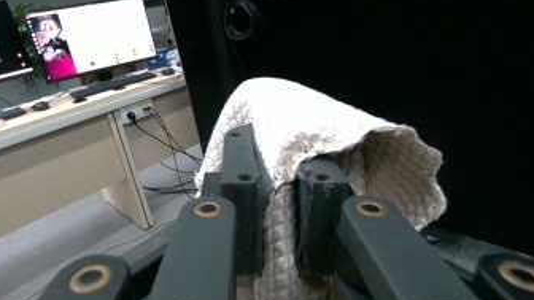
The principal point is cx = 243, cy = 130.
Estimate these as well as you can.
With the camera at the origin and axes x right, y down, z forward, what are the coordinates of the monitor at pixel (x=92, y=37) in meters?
(-0.804, -0.502, 1.847)
